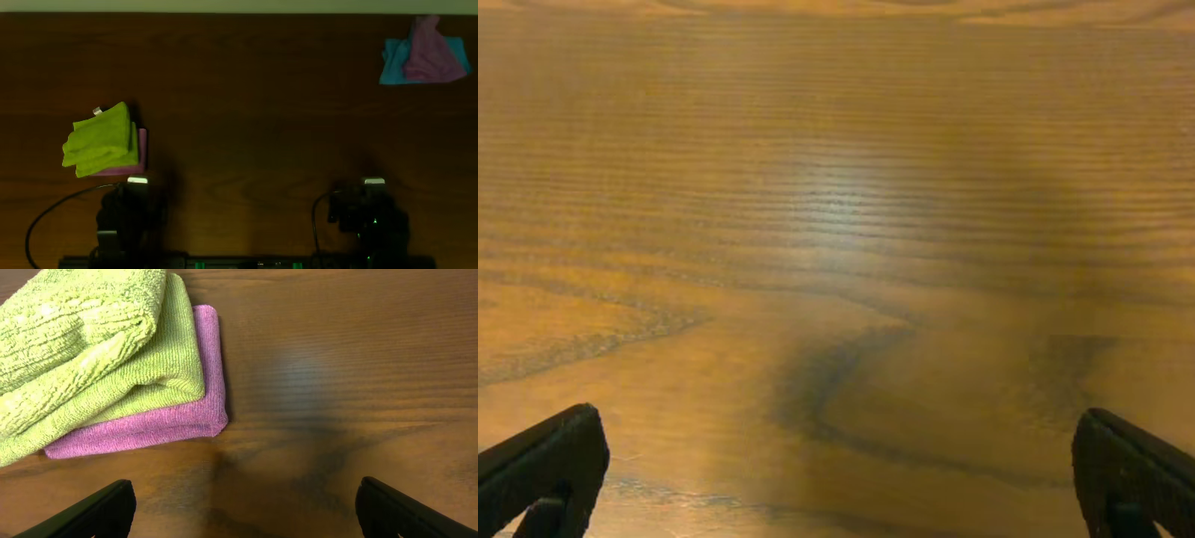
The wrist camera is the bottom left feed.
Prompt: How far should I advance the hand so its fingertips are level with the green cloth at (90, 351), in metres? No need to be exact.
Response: About 0.06 m

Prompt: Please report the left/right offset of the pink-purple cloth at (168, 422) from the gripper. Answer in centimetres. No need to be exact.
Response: Left: 5 cm

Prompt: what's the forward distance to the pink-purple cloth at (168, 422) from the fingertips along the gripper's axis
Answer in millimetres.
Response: About 76 mm

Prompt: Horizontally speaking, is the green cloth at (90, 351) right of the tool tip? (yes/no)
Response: No

